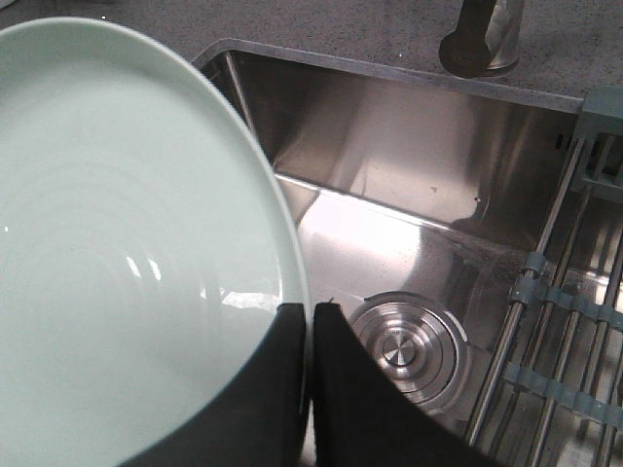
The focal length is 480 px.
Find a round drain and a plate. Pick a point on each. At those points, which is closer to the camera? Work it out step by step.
Round drain: at (409, 345), depth ≈ 49.0 cm
Plate: at (128, 264), depth ≈ 15.5 cm
Compare the depths: 15.5 < 49.0
Closer to the camera: plate
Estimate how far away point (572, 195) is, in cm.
41.6
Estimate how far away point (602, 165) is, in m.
0.399
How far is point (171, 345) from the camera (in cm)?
15.0
